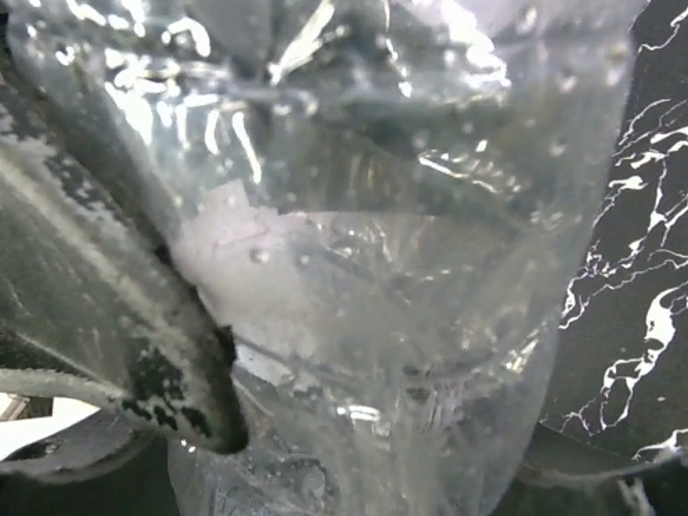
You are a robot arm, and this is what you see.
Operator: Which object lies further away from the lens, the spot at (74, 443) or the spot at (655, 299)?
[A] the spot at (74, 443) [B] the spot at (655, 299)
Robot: [B] the spot at (655, 299)
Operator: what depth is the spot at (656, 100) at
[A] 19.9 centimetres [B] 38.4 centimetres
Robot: [B] 38.4 centimetres
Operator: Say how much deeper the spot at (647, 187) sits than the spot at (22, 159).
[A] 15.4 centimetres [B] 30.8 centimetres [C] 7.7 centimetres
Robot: [B] 30.8 centimetres
